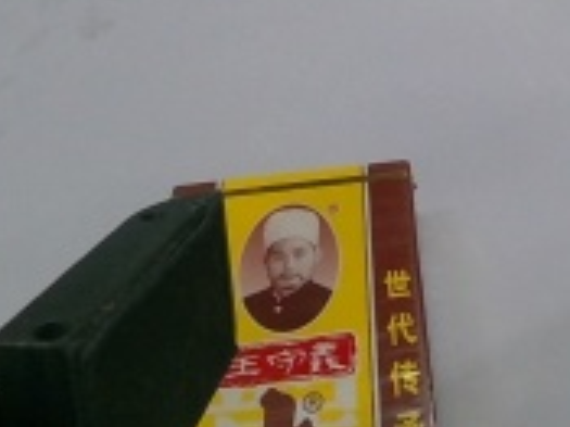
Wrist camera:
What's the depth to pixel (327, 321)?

around 15.1 cm

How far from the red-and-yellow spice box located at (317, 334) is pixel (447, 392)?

around 3.5 cm

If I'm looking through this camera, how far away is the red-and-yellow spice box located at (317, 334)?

around 15.0 cm

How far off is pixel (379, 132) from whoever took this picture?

around 21.1 cm

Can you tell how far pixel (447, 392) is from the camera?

around 15.9 cm

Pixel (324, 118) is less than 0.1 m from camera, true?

no

